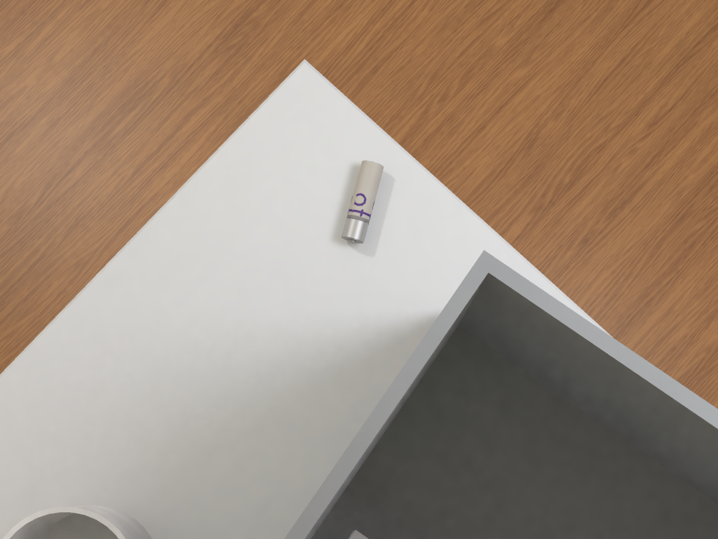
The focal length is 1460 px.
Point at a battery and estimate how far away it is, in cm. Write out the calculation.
Location: (362, 202)
Edge pixels: (351, 242), (373, 161)
Span in the image = sqrt((373 - 351)^2 + (242 - 161)^2) = 84 px
Actual span ≈ 5.2 cm
Distance from the camera = focal length * actual span / span in the image = 1460 * 5.2 / 84 = 90.4 cm
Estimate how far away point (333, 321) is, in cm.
90.3
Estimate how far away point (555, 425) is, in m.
0.890
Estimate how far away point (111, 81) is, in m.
1.577
